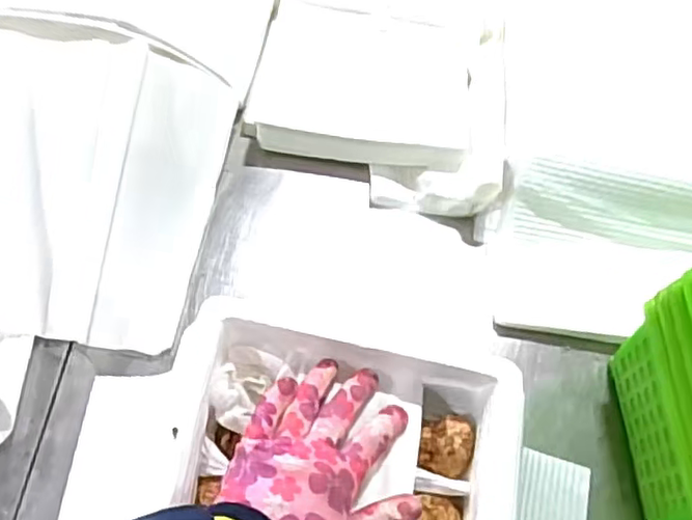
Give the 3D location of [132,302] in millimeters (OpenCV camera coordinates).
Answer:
(-184, 37, 556)

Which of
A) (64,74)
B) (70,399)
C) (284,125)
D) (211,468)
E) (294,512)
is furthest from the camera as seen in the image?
(284,125)

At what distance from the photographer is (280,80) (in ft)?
2.217

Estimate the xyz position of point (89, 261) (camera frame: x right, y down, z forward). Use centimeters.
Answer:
(-21.9, 0.1, 55.2)

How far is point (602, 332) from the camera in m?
0.577

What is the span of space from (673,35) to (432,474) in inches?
21.88

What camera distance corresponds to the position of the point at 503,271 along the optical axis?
0.619 metres

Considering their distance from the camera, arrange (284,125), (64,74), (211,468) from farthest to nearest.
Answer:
1. (284,125)
2. (64,74)
3. (211,468)

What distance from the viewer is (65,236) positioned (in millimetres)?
557

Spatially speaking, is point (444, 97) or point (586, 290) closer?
point (586, 290)

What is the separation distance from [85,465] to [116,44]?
36.7cm

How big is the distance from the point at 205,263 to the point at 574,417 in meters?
0.354

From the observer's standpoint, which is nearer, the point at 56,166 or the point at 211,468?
the point at 211,468

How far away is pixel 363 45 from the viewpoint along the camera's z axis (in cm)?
68.6

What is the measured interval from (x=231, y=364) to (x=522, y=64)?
16.77 inches

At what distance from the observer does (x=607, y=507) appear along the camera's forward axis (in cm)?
52.8

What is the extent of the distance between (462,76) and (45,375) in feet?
1.583

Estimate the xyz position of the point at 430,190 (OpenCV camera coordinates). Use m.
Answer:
(0.082, -0.067, 0.627)

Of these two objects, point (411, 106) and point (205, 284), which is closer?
point (205, 284)

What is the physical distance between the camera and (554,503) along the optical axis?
52.6 cm

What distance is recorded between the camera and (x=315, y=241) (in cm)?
61.6

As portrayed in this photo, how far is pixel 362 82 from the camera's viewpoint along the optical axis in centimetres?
67.7

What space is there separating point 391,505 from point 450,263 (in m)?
0.281
